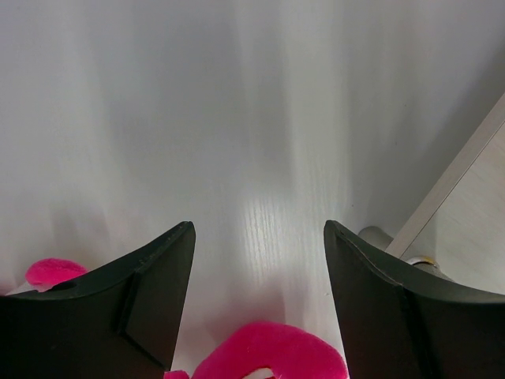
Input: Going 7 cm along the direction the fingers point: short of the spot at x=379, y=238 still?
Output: No.
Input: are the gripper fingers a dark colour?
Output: yes, they're black
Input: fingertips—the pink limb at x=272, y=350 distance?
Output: 12 cm.
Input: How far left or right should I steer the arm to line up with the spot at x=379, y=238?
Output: 10 cm right.
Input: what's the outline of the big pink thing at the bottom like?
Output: rounded, like a bulge
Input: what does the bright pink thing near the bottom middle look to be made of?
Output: soft plush fabric
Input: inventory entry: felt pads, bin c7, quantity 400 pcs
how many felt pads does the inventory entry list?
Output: it lists 400 pcs of felt pads.
